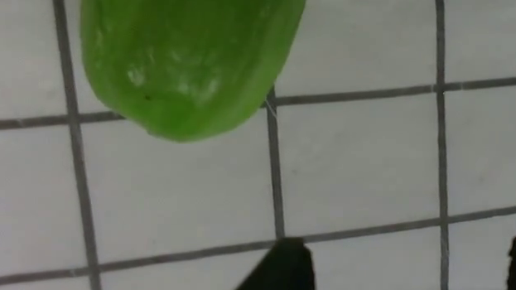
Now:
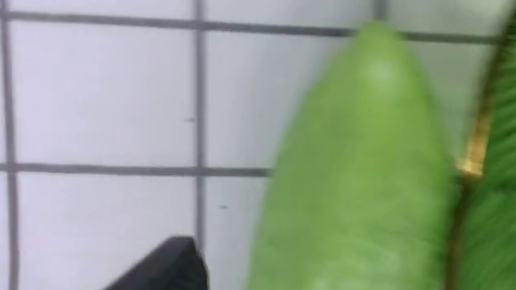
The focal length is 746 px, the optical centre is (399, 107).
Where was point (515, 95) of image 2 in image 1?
out of view
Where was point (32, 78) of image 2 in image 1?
out of view
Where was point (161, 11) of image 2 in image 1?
out of view
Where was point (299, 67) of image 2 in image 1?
out of view
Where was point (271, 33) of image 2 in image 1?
out of view
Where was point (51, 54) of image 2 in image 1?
out of view
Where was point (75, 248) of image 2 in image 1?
out of view
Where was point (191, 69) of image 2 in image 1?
out of view
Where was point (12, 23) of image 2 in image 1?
out of view
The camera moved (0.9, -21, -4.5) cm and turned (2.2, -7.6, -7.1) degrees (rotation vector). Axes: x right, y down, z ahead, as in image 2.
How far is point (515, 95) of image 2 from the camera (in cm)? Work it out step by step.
In image 1: out of view, so can't triangulate
Depth by eye ~ 19.3 cm
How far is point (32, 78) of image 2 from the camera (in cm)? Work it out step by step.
In image 1: out of view, so can't triangulate
Depth by eye ~ 18.9 cm
